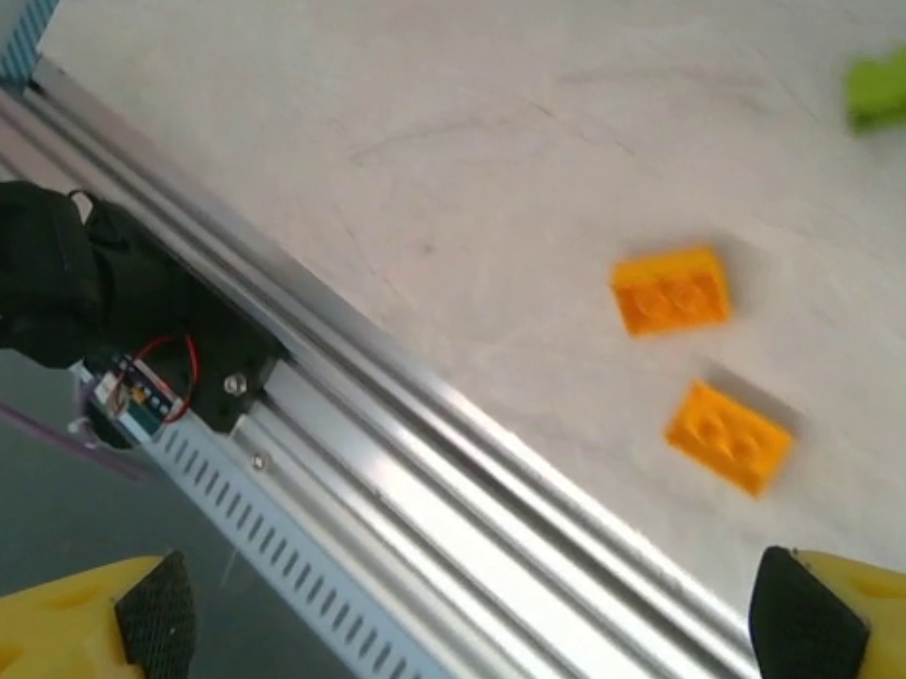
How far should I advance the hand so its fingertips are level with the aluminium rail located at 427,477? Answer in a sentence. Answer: The aluminium rail located at 427,477 lies ahead of the gripper tips, along the gripper axis, by 10.3 in.
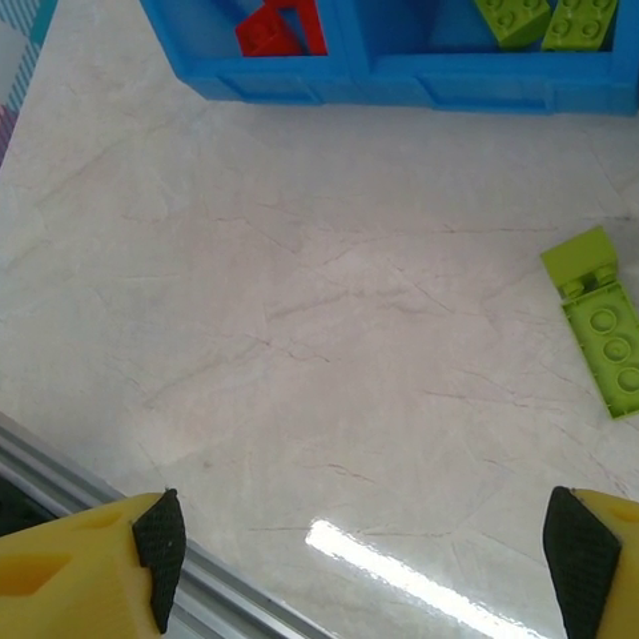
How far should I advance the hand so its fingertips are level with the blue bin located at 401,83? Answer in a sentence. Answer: The blue bin located at 401,83 lies ahead of the gripper tips, along the gripper axis, by 10.1 in.
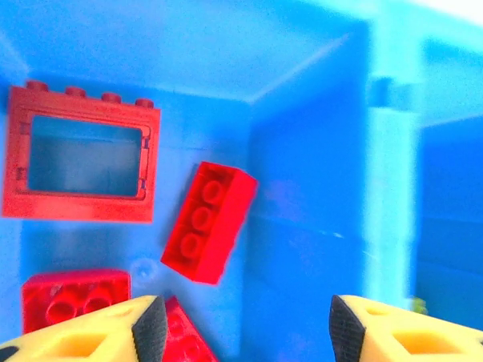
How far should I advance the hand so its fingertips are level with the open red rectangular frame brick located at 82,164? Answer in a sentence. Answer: The open red rectangular frame brick located at 82,164 lies ahead of the gripper tips, along the gripper axis, by 3.7 in.
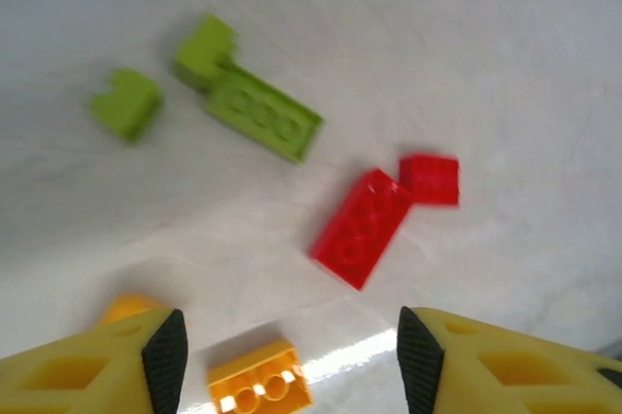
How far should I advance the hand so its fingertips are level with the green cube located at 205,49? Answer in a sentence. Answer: The green cube located at 205,49 lies ahead of the gripper tips, along the gripper axis, by 6.1 in.
